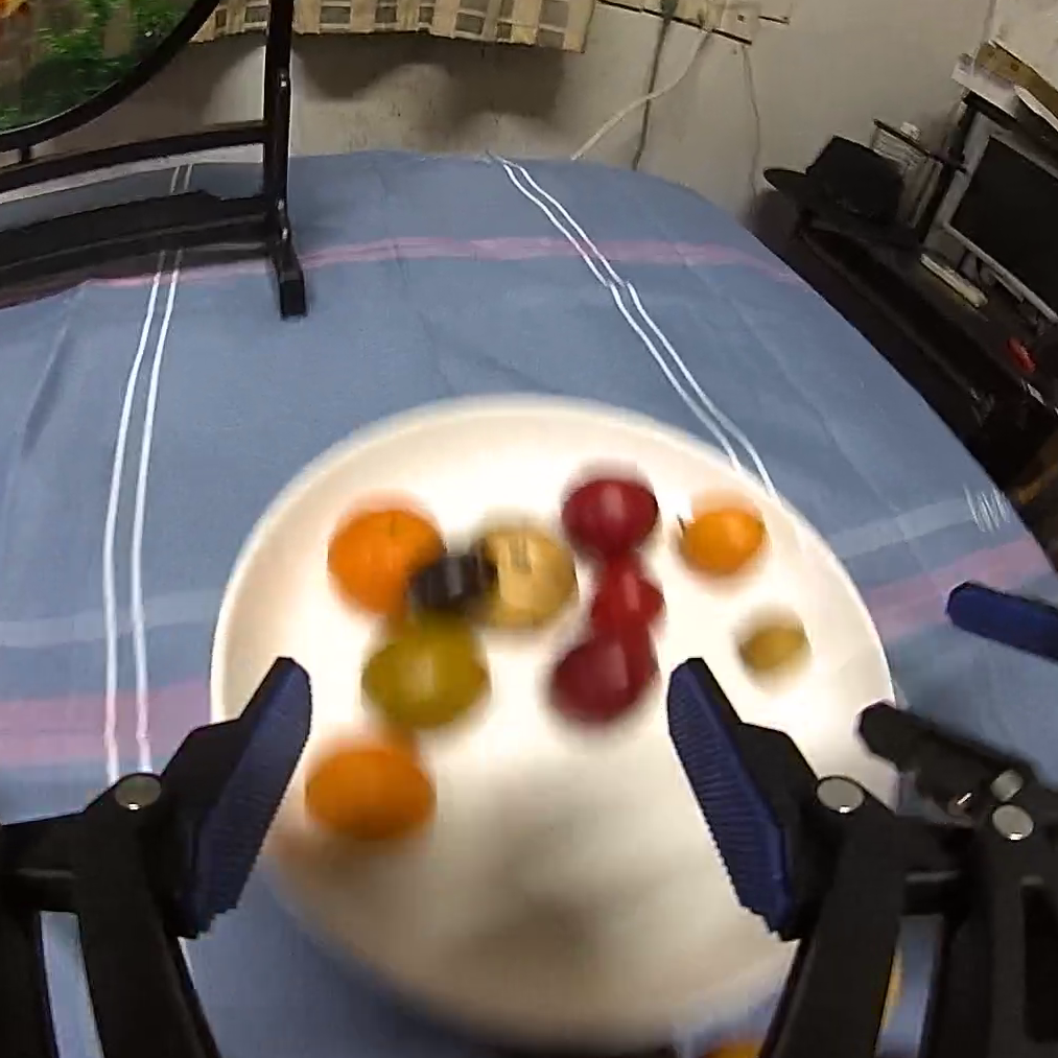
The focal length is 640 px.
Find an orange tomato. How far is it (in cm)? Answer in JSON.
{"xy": [384, 545], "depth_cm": 22.2}
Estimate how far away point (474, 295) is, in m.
0.402
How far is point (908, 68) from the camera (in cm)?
97.2
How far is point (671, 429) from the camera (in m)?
0.340
